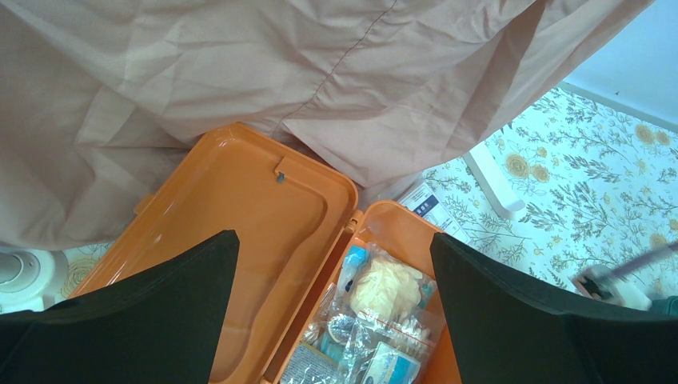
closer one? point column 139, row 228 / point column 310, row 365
Point column 139, row 228
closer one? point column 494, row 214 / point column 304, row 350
Point column 304, row 350
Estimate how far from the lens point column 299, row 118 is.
30.8 cm
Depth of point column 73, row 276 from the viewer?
33.2 cm
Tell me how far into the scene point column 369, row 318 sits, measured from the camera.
34.6 cm
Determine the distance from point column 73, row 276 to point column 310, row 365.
24.6 cm
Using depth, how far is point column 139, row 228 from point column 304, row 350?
18.7 cm
